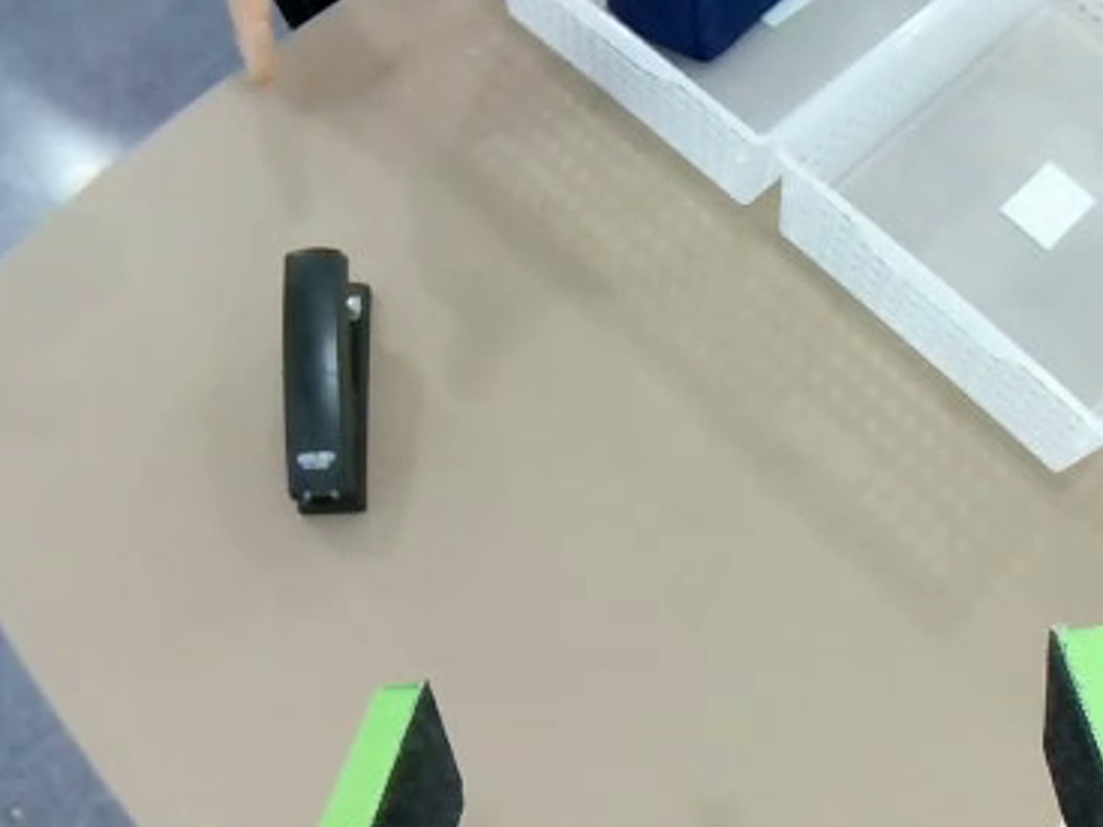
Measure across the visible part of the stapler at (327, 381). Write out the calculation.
Real size ≈ 12.0 cm
Opposite edges: (327, 251), (327, 512)
Size in the image = 512 − 251 = 261 px
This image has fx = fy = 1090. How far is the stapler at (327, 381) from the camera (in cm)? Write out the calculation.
Depth = focal length × real size / size in the image = 1090 × 12.0 / 261 = 50.1 cm
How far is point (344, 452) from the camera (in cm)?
47.1
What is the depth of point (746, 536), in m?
0.50
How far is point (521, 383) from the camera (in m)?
0.53
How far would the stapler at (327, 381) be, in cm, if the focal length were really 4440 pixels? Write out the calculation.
Depth = focal length × real size / size in the image = 4440 × 12.0 / 261 = 204.1 cm
